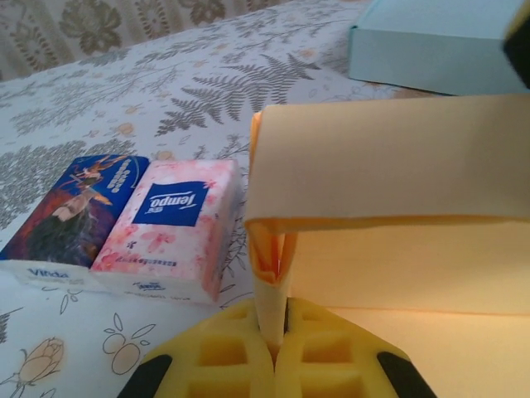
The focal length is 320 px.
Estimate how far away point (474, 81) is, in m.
0.23
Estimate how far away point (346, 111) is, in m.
0.07
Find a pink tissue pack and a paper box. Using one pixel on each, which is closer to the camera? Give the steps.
Pink tissue pack: at (164, 250), depth ≈ 14.0 cm
Paper box: at (439, 46), depth ≈ 22.4 cm
Compare the depths: 14.0 < 22.4
Closer: pink tissue pack
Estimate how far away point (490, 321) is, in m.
0.13
